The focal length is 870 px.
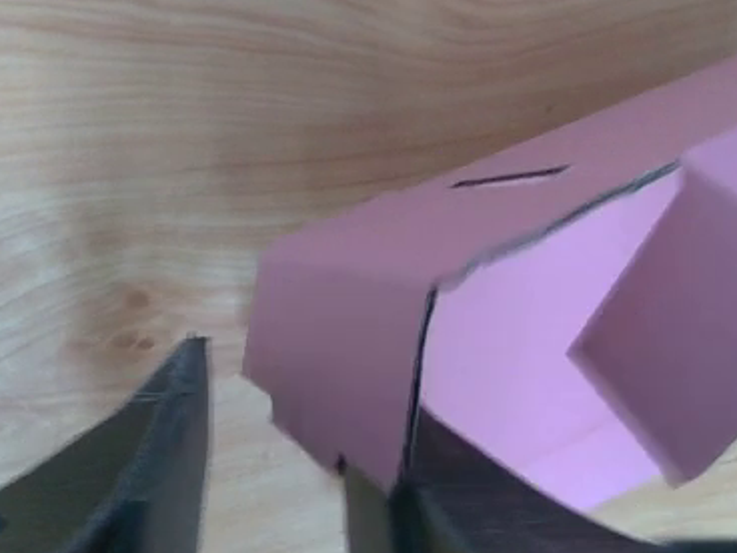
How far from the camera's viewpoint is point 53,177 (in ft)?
0.671

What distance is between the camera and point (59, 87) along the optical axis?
20.3 centimetres

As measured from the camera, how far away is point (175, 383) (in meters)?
0.118

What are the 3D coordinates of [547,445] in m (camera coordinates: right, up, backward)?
(0.046, -0.044, -0.233)

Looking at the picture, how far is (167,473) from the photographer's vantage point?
8.9 centimetres

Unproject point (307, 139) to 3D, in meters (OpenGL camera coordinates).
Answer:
(-0.016, 0.036, -0.224)

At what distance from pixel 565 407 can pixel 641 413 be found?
0.123 m

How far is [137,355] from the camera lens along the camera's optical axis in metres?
0.214

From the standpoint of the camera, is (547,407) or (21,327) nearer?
(21,327)

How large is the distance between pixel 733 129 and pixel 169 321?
15.0 cm

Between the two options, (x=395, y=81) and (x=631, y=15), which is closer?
(x=395, y=81)

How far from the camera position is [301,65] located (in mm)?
222

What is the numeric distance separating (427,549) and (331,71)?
0.561 ft

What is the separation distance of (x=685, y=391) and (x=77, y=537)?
0.229ft

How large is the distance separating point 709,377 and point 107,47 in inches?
6.37

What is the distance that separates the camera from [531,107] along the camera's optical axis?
0.243 metres

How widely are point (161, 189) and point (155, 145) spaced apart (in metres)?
0.011

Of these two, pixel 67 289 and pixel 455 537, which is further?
pixel 67 289

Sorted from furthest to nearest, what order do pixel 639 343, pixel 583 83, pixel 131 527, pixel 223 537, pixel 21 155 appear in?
1. pixel 583 83
2. pixel 223 537
3. pixel 21 155
4. pixel 639 343
5. pixel 131 527

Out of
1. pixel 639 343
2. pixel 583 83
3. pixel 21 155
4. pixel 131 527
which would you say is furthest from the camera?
pixel 583 83

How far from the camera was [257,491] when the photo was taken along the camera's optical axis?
0.742ft

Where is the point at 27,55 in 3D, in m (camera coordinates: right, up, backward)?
(-0.083, 0.053, -0.201)

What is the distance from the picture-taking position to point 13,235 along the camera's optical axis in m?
0.202
